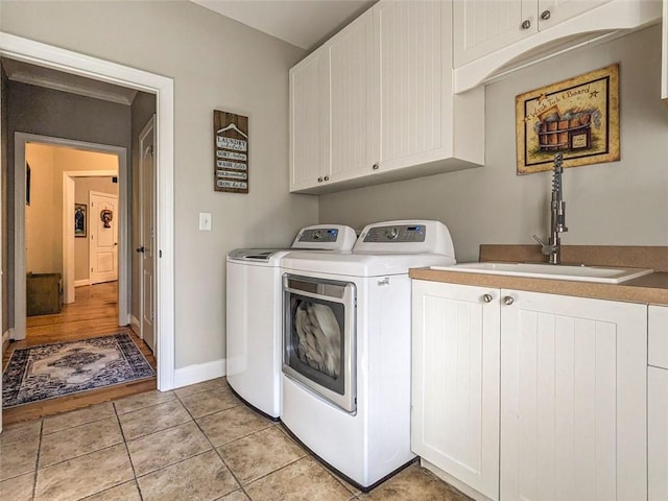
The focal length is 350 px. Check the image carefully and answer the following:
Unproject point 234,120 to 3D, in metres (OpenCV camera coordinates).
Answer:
(-0.72, -0.93, 2.49)

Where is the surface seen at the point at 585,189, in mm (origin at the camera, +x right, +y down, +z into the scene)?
(1087, -264, 1502)

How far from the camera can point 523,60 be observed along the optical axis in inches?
60.7

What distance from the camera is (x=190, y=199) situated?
2328mm

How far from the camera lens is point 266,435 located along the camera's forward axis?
1699mm

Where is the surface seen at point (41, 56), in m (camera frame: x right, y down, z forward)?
(-1.54, -1.02, 1.82)

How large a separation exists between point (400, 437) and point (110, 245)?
830 cm

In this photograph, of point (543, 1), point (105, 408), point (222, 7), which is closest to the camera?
point (543, 1)

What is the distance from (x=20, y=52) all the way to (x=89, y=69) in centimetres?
29

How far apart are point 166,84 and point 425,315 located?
6.96ft

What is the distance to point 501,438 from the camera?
1.16m

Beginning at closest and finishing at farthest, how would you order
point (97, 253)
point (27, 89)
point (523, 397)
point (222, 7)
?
point (523, 397)
point (222, 7)
point (27, 89)
point (97, 253)

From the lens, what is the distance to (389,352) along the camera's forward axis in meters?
1.38

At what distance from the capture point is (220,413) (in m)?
1.92

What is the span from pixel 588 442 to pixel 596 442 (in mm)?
21

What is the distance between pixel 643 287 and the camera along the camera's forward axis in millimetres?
864

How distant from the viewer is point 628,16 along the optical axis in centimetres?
115

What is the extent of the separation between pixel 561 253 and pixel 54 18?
112 inches

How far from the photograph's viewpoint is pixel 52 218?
4.84 m

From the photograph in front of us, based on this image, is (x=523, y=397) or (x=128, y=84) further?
(x=128, y=84)

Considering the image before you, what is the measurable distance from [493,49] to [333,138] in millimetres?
1109
